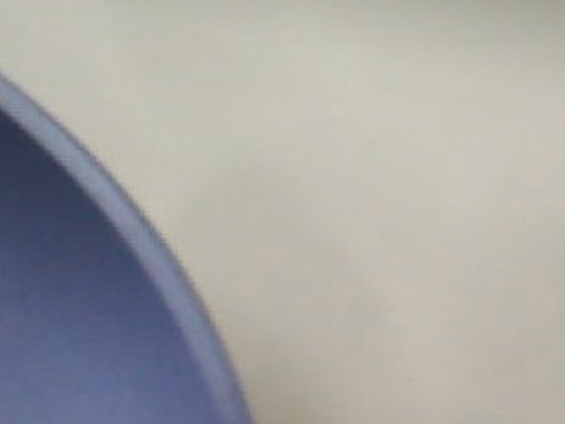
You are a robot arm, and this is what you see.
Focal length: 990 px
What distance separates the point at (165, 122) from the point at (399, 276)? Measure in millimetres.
104 mm
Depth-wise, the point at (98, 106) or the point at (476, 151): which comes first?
the point at (476, 151)
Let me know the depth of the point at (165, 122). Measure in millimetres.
369 mm
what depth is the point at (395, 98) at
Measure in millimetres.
323 mm
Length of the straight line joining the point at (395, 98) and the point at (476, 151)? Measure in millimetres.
31 mm
